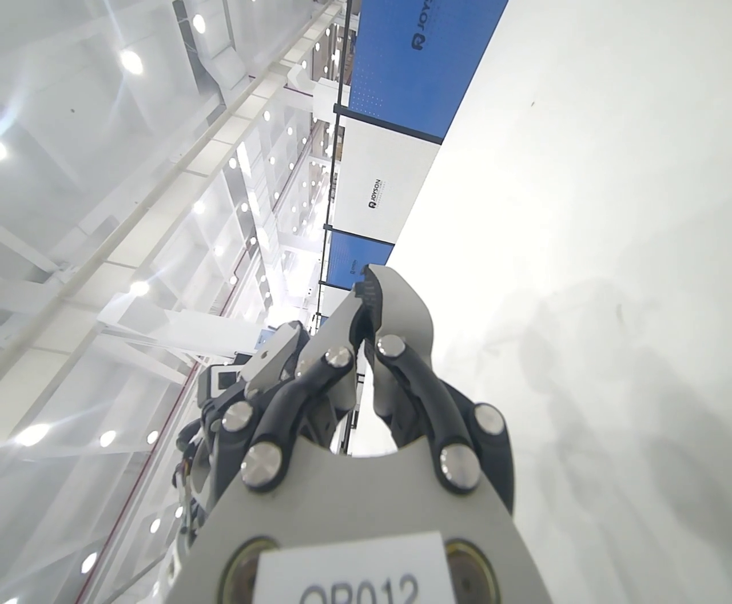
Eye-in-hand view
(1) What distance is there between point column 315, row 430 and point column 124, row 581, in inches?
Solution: Around 325.8 in.
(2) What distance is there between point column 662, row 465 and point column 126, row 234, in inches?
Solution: Around 230.0 in.
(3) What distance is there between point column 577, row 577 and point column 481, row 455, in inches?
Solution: Around 3.1 in.
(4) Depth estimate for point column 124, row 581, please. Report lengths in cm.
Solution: Around 456.8 cm.
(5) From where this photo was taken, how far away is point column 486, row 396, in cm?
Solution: Around 16.6 cm.
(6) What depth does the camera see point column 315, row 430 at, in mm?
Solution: Around 80 mm.
